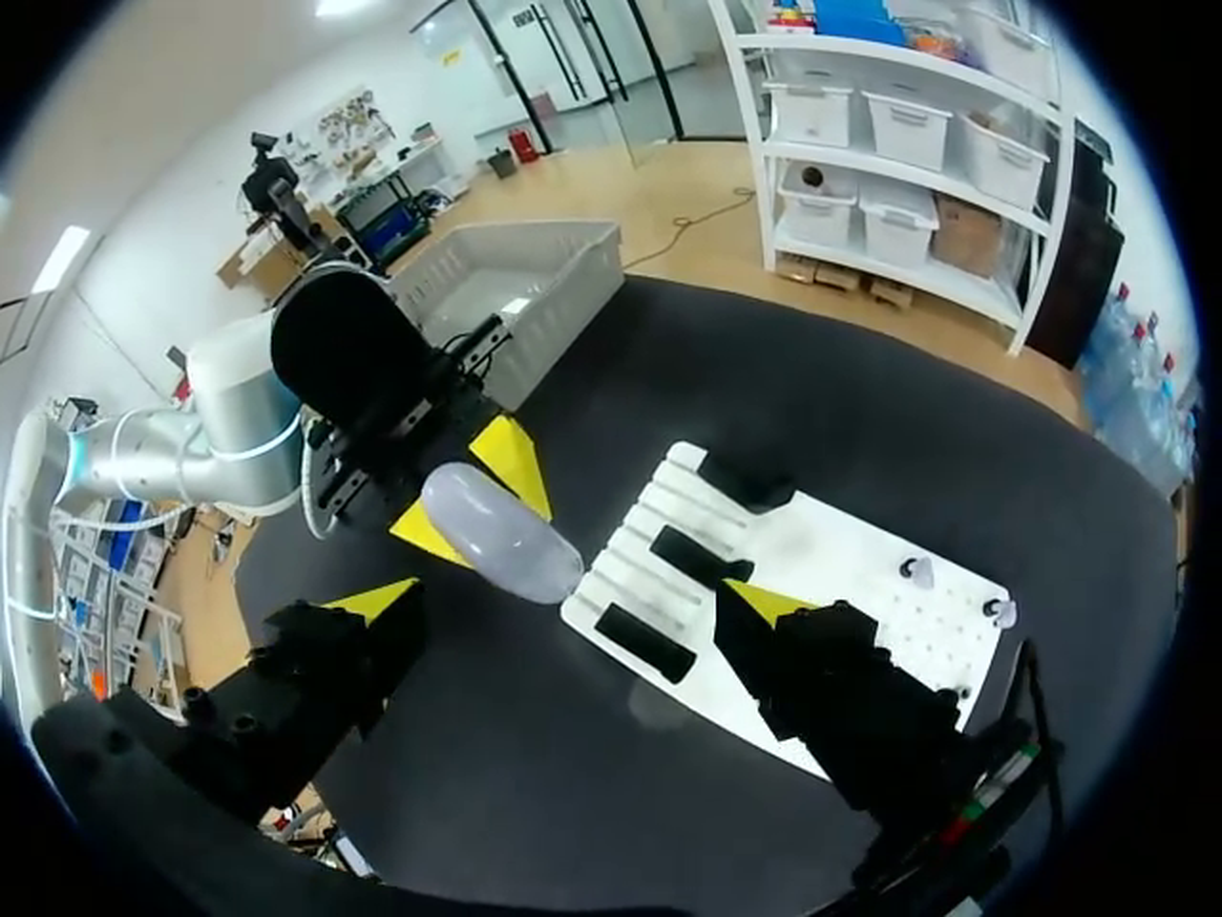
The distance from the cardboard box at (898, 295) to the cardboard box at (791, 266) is 47.2 centimetres.
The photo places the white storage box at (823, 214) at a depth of 109.7 centimetres.
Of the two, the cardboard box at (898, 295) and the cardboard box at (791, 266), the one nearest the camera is the cardboard box at (898, 295).
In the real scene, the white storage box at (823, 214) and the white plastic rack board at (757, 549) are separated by 145.1 centimetres, point to point.
